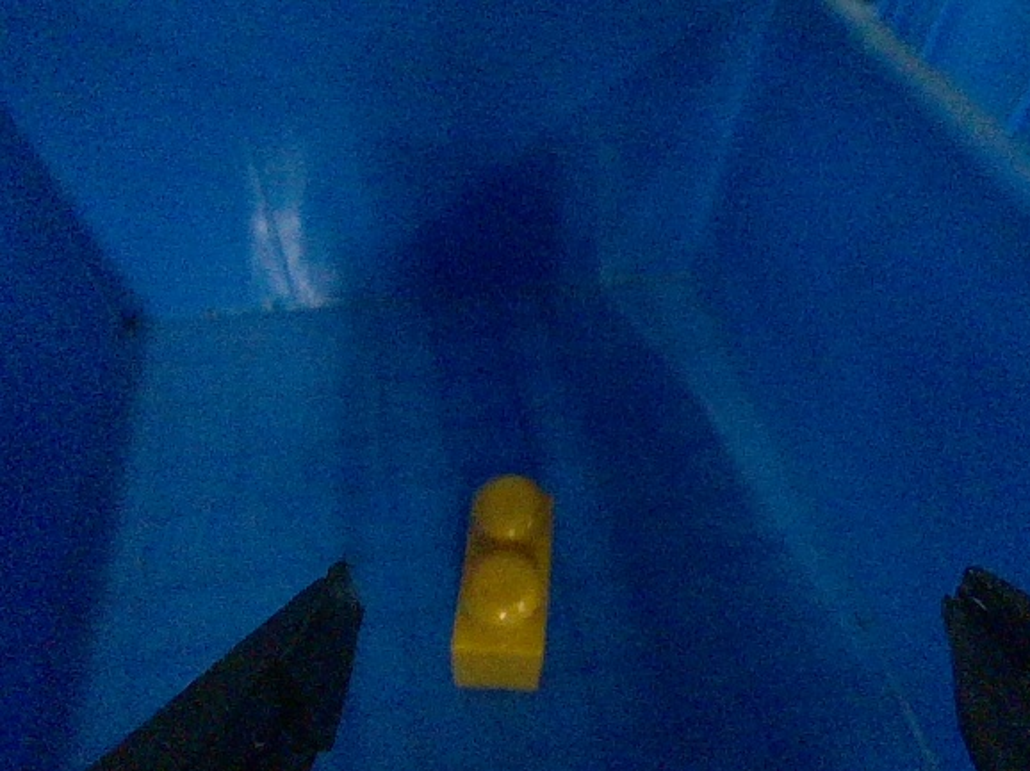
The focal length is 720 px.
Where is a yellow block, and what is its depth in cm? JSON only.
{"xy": [505, 588], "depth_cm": 23.5}
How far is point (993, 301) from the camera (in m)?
0.214
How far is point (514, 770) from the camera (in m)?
0.255
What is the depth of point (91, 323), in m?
0.326
